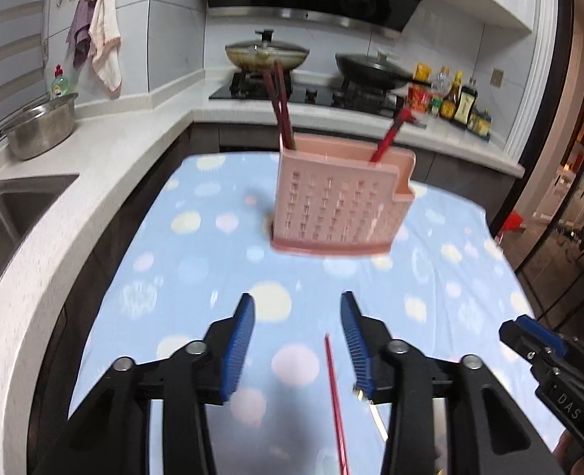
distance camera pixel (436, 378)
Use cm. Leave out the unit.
6.4
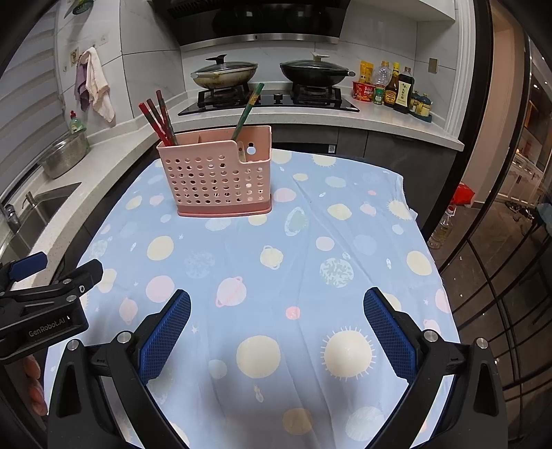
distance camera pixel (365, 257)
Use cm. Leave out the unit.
31.7
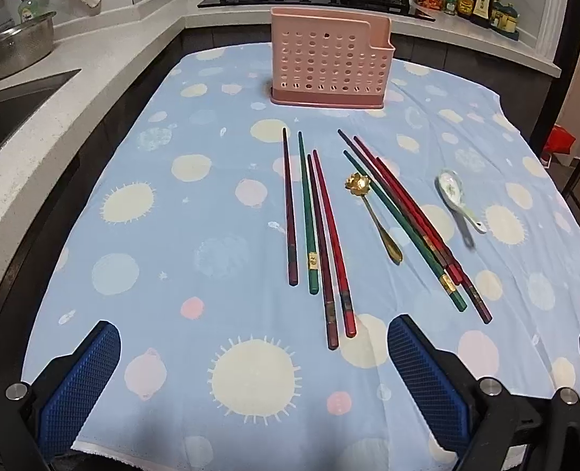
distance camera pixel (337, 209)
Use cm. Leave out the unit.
33.8
